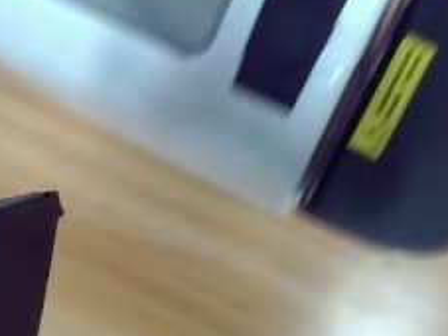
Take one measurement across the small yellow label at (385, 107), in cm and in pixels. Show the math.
Actual size ≈ 4.9 cm
Edge pixels: (360, 155), (423, 39)
Apparent size = sqrt((423 - 360)^2 + (155 - 39)^2) = 132 px
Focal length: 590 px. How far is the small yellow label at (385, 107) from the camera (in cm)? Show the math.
Distance = focal length * actual size / apparent size = 590 * 4.9 / 132 = 21.9 cm
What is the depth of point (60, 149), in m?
0.392
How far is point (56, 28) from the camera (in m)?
0.181
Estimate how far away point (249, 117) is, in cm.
17.4
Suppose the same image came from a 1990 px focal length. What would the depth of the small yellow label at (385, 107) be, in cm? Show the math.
Distance = focal length * actual size / apparent size = 1990 * 4.9 / 132 = 73.9 cm
